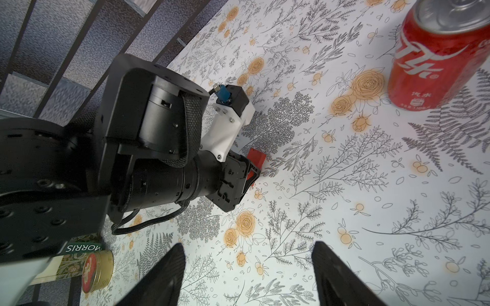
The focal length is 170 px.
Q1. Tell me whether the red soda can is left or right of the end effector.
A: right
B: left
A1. A

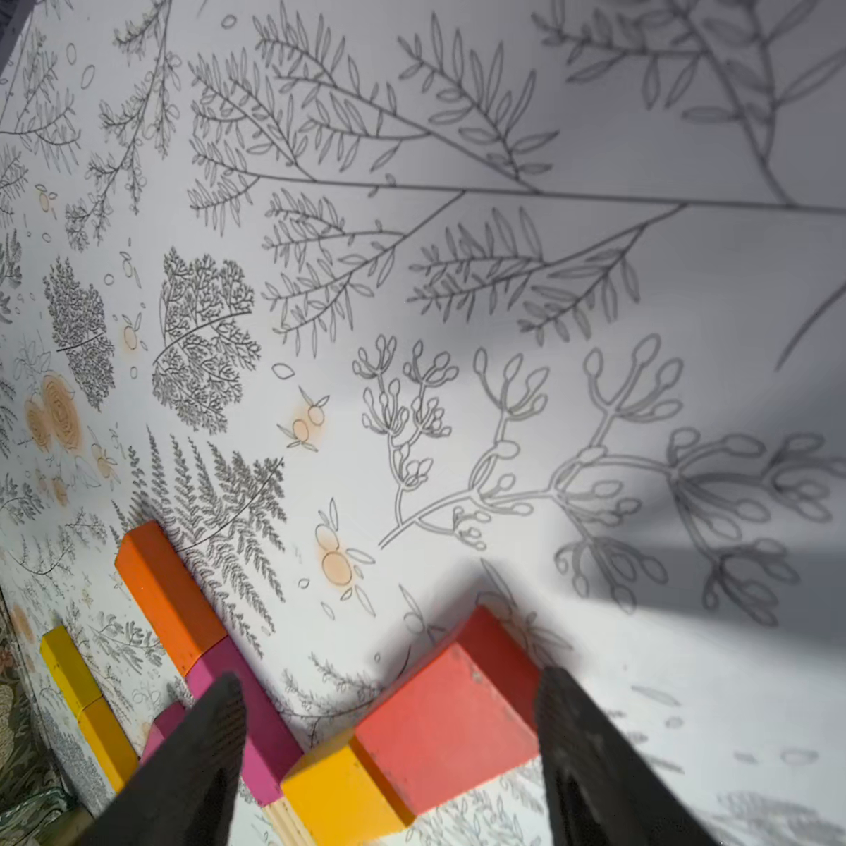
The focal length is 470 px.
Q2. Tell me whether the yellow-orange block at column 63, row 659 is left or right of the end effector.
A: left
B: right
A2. A

